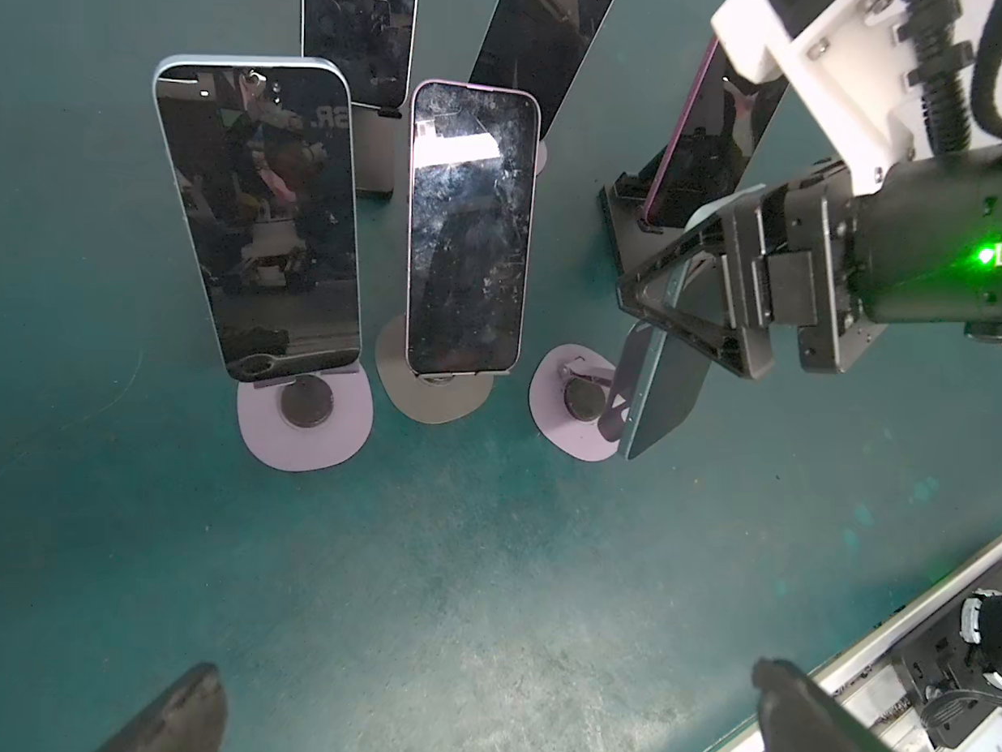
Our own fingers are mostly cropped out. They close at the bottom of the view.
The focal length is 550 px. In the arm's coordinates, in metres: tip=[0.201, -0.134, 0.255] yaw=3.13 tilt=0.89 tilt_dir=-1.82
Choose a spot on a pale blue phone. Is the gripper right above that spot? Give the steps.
Pale blue phone: pixel (662, 400)
Where the gripper would land: (360, 649)
Error right in the image ~ 0.150 m
Error up in the image ~ 0.122 m
Image right, in the arm's axes = (cos(yaw), sin(yaw)) = (cos(3.13), sin(3.13)) = (-1.000, 0.012)
Image up, in the arm's axes = (-sin(yaw), cos(yaw)) = (-0.012, -1.000)
Move = error right * image right + error up * image up = 0.150 * (-1.000, 0.012) + 0.122 * (-0.012, -1.000) = (-0.151, -0.120) m
New position = tip + move = (0.201, -0.134) + (-0.151, -0.120) = (0.050, -0.254) m
Distance to move = sqrt((-0.151)**2 + (-0.120)**2) = 0.193 m
Lined up (within 0.02 m)? 0.193 >= 0.02, so no
